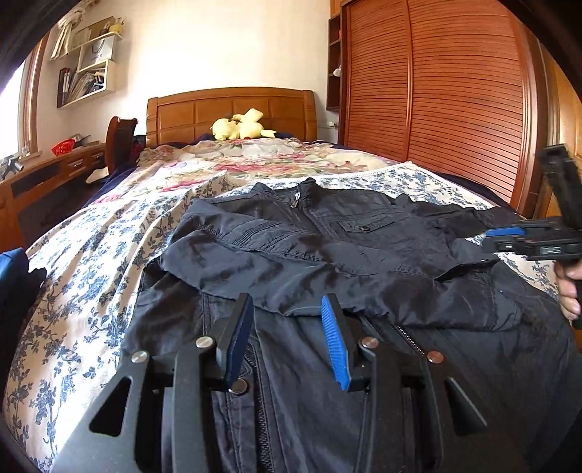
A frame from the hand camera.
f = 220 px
For this image, determine the depth of the spot at 189,123. (Unit: millimetres)
The estimated depth of the spot at 189,123 from the camera is 1479 millimeters.
Check whether the distance from the camera to the spot at 240,134 exceeds 600 millimeters.
yes
Depth to the spot at 157,193, please. (Unit: millimetres)
The distance from the camera to the spot at 157,193 comes out to 604 millimeters.
Range to the spot at 371,72 in millimetres?
The range from the camera to the spot at 371,72 is 1122 millimeters.
Please tell me the depth of the spot at 250,162 as seen from the camera. (Unit: millimetres)
The depth of the spot at 250,162 is 1085 millimeters.
Quick one: the spot at 450,361 nearer the lens than the spot at 277,130?
yes
Q: distance between the spot at 240,134 and the spot at 371,72 in millimetres?
As the crow flies, the spot at 240,134 to the spot at 371,72 is 1050 millimeters.
